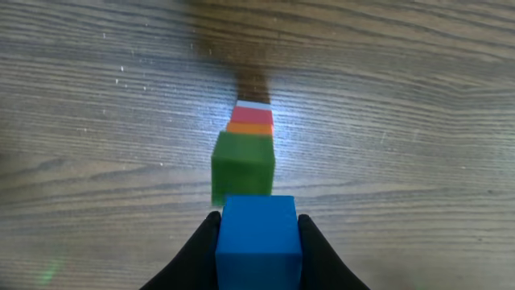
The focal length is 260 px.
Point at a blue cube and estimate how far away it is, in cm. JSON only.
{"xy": [258, 256], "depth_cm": 7.3}
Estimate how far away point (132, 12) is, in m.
0.17
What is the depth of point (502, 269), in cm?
28.4
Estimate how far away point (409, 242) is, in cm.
26.6
